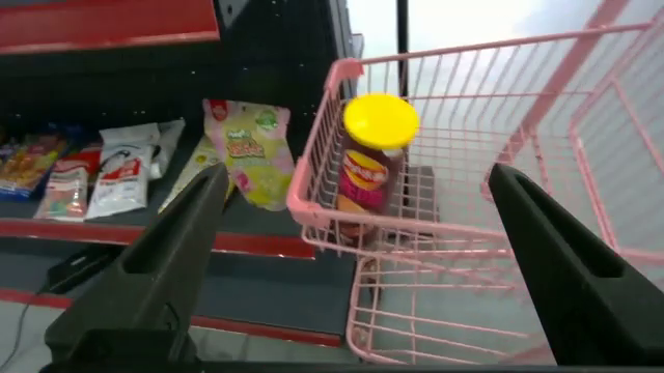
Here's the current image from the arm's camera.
Q: If the gripper always grabs whichever remaining object is closest to the camera, would it grab the pink cart earlier than the yellow lid?
A: no
Q: Rotate the picture 90 degrees clockwise: which edge, top or bottom, is the pink cart now closer to?
A: bottom
Q: To push the pink cart off the farther of the photo's left and right edges, which side of it do I poke, right or left?
A: right
Q: When painting this scene from back to front, would the yellow lid be painted before the pink cart?
A: no
